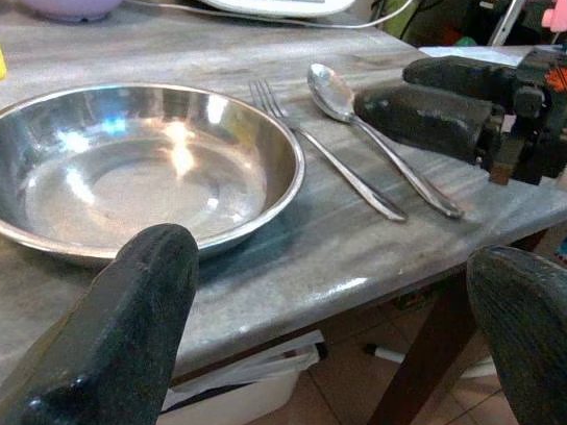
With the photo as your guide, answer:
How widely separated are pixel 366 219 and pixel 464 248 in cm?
6.0

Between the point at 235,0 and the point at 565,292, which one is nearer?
the point at 565,292

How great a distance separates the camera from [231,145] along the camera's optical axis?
27.1 cm

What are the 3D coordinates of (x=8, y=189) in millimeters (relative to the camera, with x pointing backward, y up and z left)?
(-205, 11, 129)

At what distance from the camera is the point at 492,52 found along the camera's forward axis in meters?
0.61

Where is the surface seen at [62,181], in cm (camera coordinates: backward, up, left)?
(-23.1, 1.6, 11.7)

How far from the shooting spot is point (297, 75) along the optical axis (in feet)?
1.37

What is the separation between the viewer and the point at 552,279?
0.07 meters

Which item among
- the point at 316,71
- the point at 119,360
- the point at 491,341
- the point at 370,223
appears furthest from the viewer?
the point at 316,71

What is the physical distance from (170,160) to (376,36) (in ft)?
1.39

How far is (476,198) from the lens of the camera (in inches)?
11.14

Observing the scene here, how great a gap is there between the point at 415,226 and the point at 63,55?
33.0 cm

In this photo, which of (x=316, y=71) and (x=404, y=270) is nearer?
(x=404, y=270)

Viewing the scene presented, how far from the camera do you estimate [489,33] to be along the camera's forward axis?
70.1 cm

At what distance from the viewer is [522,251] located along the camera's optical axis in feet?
0.29

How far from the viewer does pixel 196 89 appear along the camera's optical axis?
27.8cm

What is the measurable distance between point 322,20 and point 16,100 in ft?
1.39

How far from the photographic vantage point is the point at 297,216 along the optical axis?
24.3cm

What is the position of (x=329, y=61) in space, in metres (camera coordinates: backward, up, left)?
(-0.464, 0.164, -0.051)

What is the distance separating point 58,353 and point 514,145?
0.19 meters

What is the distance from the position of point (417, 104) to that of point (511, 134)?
44 millimetres

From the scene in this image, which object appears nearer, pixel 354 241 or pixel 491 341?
pixel 491 341

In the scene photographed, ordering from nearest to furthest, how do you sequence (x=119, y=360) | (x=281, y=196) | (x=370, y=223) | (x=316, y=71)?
(x=119, y=360), (x=281, y=196), (x=370, y=223), (x=316, y=71)
